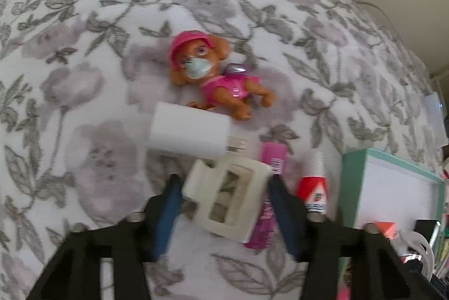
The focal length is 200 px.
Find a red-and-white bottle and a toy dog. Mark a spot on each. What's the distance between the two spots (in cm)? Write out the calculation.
Red-and-white bottle: at (312, 191), depth ≈ 13.5 cm
Toy dog: at (196, 53), depth ≈ 12.9 cm
Gap in the image plane ≈ 13.0 cm
Depth gap = 13.5 - 12.9 = 0.6 cm
Total distance = √(gap in the image plane² + depth gap²) = √(13.0² + 0.6²) = 13.0 cm
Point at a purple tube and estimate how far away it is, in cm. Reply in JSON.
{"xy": [274, 153], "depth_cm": 14.5}
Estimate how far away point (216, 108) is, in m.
0.153
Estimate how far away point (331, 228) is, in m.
0.066
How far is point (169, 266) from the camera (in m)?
0.116
